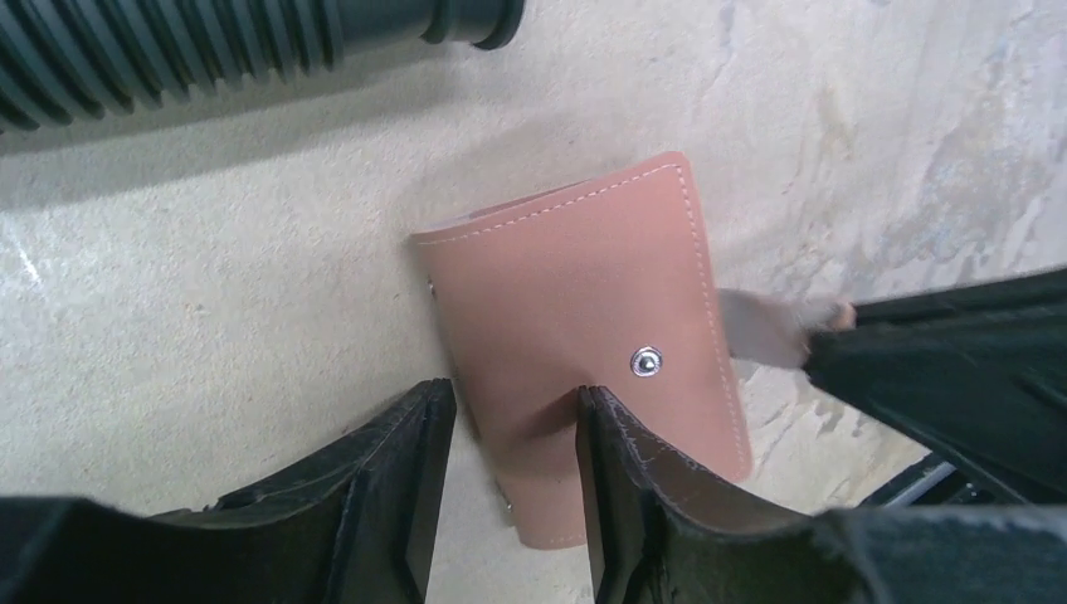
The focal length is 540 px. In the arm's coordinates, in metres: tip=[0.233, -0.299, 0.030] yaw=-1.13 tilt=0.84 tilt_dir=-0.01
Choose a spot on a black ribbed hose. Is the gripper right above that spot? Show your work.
Black ribbed hose: pixel (190, 52)
Spot straight below the gripper: (512, 395)
Error right in the picture ≈ -0.069 m
Error up in the picture ≈ 0.072 m
Picture right, in the arm's axes = (cos(yaw), sin(yaw)) = (cos(-1.13), sin(-1.13)) = (0.427, -0.904)
Picture up, in the arm's axes = (-sin(yaw), cos(yaw)) = (0.904, 0.427)
Move = error right × picture right + error up × picture up = -0.069 × (0.427, -0.904) + 0.072 × (0.904, 0.427) = (0.036, 0.093) m
Goal = tip + move = (0.233, -0.299) + (0.036, 0.093) = (0.269, -0.206) m
Distance to move = √(0.036² + 0.093²) = 0.100 m
Lined up (within 0.02 m)? 0.100 ≥ 0.02, so no
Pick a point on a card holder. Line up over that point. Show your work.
Card holder: pixel (580, 316)
Spot straight below the gripper: (512, 395)
Error right in the picture ≈ 0.015 m
Error up in the picture ≈ 0.023 m
Picture right, in the arm's axes = (cos(yaw), sin(yaw)) = (cos(-1.13), sin(-1.13)) = (0.427, -0.904)
Picture up, in the arm's axes = (-sin(yaw), cos(yaw)) = (0.904, 0.427)
Move = error right × picture right + error up × picture up = 0.015 × (0.427, -0.904) + 0.023 × (0.904, 0.427) = (0.027, -0.004) m
Goal = tip + move = (0.233, -0.299) + (0.027, -0.004) = (0.260, -0.303) m
Distance to move = √(0.027² + (-0.004)²) = 0.027 m
Lined up before moving (within 0.02 m)? 0.027 ≥ 0.02, so no
